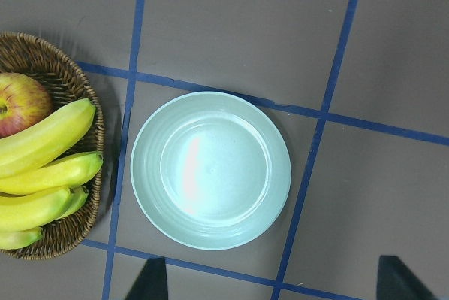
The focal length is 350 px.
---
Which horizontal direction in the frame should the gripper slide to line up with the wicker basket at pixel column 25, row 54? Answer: Left.
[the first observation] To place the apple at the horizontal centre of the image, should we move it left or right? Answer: Right.
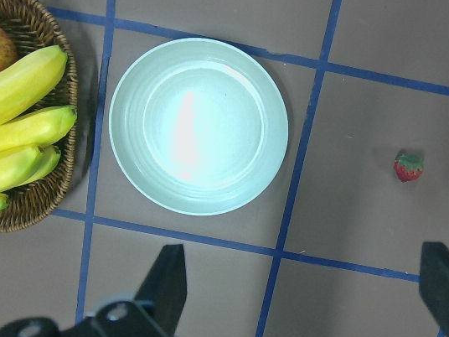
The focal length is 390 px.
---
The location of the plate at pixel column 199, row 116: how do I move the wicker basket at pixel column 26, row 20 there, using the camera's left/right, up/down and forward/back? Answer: Right 17.9 cm; down 10.0 cm; forward 2.9 cm.
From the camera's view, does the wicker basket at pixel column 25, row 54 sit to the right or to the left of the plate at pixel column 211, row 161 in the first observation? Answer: Left.
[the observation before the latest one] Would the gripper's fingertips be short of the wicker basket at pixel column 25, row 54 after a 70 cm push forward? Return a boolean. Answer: False
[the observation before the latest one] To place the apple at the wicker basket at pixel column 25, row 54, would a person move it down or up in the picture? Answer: Up.
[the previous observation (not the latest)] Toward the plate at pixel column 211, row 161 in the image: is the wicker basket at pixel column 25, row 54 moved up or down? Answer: Down.
